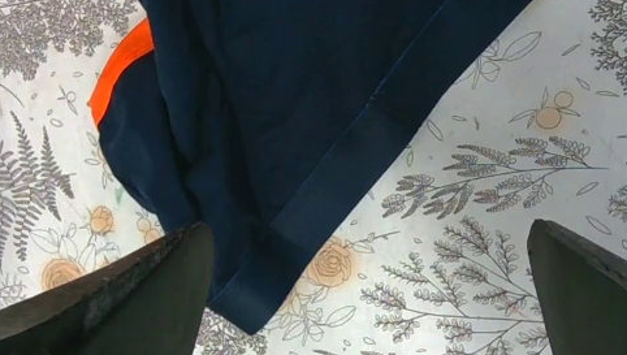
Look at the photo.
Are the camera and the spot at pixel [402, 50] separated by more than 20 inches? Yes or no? No.
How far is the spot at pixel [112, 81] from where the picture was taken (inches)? 13.0
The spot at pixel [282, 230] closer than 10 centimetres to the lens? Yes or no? No.
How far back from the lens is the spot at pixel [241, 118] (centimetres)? 31.0
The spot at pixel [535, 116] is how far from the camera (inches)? 10.3
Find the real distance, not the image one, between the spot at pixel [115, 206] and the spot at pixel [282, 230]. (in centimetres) 11.9
